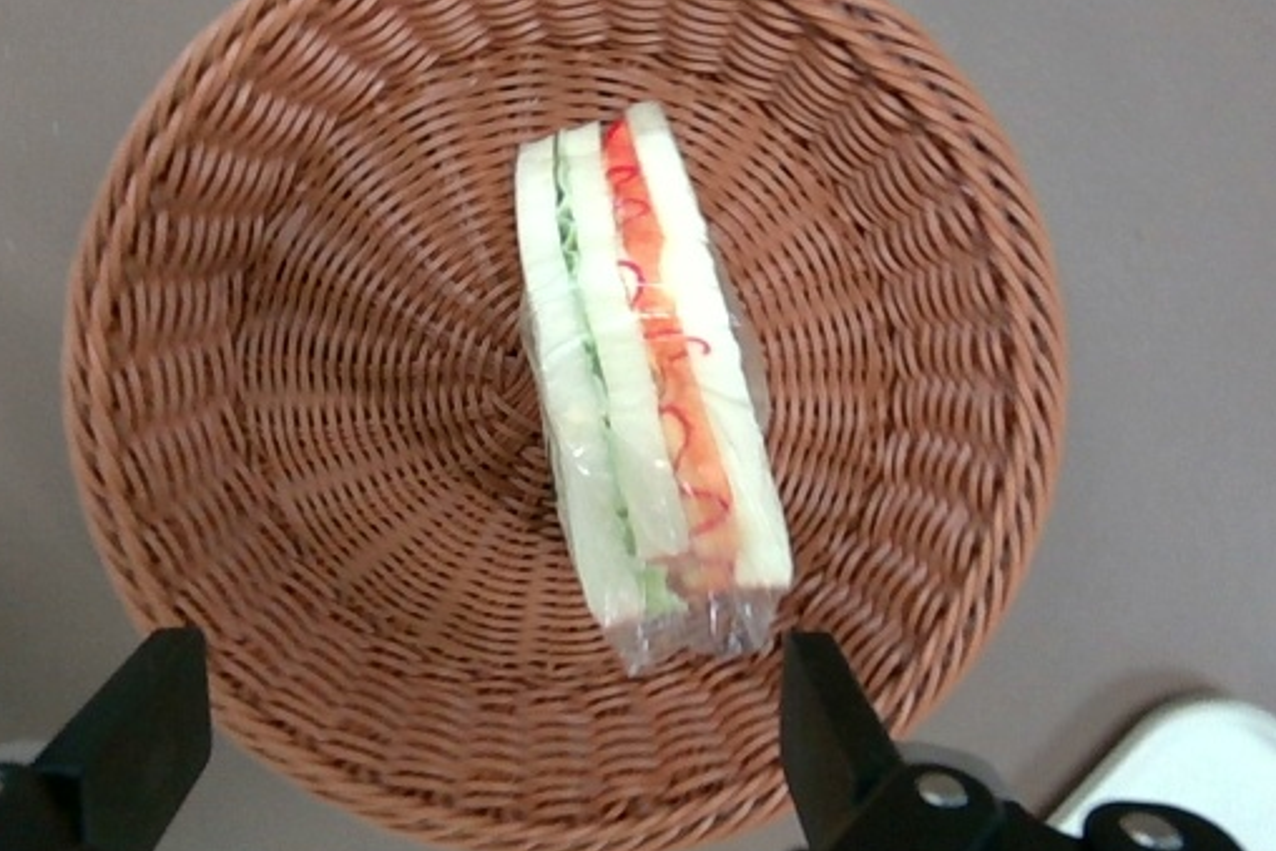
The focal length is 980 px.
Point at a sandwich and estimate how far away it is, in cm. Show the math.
Location: (641, 390)
Edges: (542, 413), (748, 365)
Size in pixels = √((748 - 542)² + (413 - 365)²) = 212 px
Physical size ≈ 5.1 cm
Distance from the camera = focal length · physical size / size in pixels = 980 · 5.1 / 212 = 23.6 cm
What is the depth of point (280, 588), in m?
0.33
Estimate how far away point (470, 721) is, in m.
0.33
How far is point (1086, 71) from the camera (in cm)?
32.2
